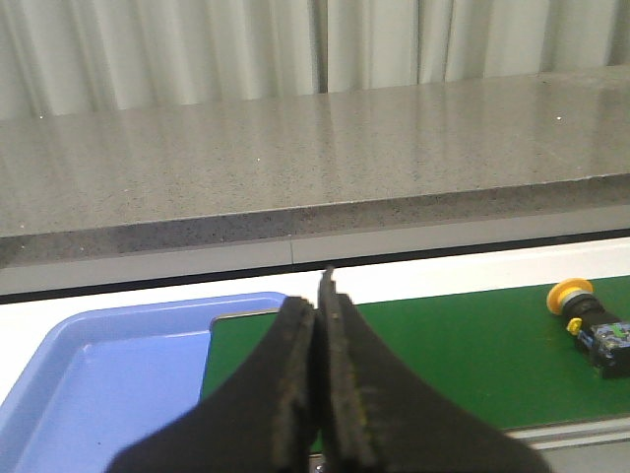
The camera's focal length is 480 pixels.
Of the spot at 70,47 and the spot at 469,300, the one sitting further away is the spot at 70,47.
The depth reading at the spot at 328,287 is 12 centimetres.
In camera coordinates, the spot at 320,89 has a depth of 119 centimetres.
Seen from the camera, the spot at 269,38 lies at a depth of 114 centimetres.
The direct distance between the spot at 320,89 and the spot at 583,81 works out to 59 centimetres.
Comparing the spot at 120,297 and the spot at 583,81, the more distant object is the spot at 583,81.
